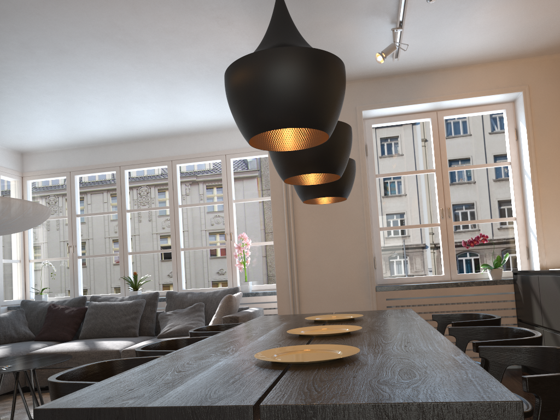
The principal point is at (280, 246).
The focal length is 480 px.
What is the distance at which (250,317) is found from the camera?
4.52 metres

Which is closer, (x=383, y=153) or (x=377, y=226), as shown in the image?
(x=377, y=226)

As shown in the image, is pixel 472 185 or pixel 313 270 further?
pixel 472 185

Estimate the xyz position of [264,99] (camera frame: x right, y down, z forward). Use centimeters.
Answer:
(-5, -45, 147)

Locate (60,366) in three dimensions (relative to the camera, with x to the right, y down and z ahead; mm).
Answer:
(-2002, 1097, 4409)

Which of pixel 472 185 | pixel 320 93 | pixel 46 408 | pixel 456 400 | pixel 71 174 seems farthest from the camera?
pixel 472 185

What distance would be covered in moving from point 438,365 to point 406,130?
184 feet

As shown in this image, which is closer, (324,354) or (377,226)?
(324,354)

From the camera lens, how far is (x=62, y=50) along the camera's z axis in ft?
12.1

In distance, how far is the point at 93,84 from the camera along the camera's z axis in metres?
4.35

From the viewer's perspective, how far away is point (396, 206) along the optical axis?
54175 mm

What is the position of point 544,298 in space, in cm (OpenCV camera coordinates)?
(194, 38, 354)

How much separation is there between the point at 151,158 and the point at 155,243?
59.0m

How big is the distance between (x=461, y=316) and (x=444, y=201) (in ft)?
6.59

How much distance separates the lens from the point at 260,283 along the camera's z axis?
59.8m

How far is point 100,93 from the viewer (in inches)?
180

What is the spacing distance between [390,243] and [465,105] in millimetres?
50588

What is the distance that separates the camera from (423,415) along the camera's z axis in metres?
0.99

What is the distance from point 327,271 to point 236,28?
225 cm

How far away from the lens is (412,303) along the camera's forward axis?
4.44m

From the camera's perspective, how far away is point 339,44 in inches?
153

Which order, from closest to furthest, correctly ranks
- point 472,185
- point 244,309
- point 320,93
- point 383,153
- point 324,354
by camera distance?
point 320,93 < point 324,354 < point 244,309 < point 472,185 < point 383,153

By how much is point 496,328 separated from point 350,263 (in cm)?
240
